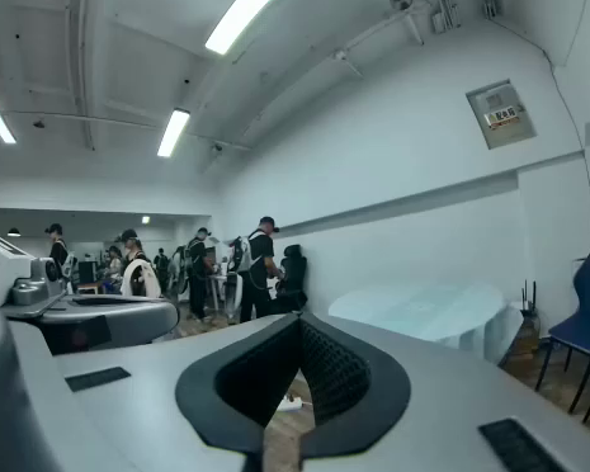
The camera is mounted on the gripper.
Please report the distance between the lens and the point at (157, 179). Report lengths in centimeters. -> I'd say 322 centimeters.
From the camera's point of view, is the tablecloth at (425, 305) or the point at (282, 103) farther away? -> The farther one is the point at (282, 103).
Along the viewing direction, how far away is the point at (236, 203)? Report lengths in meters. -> Its depth is about 3.65 meters.
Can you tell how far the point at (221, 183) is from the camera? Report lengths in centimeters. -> Maybe 415 centimeters.
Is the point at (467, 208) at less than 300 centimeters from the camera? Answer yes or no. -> Yes
